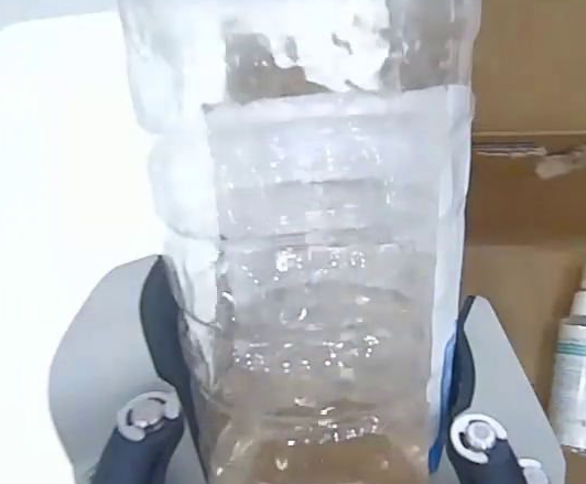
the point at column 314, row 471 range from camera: 9.4cm.
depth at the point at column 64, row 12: 133.0cm.
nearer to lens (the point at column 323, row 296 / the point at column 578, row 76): The point at column 323, row 296.
